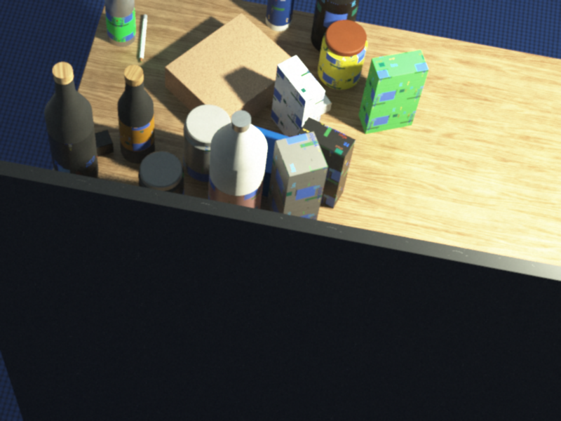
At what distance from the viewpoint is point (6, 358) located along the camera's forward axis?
2.07 metres

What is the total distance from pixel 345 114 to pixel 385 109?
3.96 inches

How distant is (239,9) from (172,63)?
0.22 m

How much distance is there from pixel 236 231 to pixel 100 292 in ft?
1.06

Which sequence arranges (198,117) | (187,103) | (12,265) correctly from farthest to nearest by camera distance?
(187,103) → (198,117) → (12,265)

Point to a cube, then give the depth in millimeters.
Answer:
(104,143), 2133 millimeters

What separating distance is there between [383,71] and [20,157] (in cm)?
123.0

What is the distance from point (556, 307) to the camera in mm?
1565

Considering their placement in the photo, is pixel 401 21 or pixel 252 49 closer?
pixel 252 49

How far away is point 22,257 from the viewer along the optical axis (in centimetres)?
171.2

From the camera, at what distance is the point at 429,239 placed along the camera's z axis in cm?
212.3

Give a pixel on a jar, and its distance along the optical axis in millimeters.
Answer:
(342, 55), 2168 millimeters

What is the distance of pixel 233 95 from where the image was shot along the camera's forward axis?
216.3 cm

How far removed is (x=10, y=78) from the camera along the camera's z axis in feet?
10.19

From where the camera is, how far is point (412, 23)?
3.28 meters

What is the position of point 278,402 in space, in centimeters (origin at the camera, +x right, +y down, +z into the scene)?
(-0.4, 31.5, 202.6)

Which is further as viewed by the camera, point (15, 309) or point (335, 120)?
point (335, 120)

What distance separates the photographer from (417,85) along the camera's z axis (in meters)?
2.12

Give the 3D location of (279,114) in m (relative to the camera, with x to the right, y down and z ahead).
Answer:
(-0.002, -0.170, 2.177)
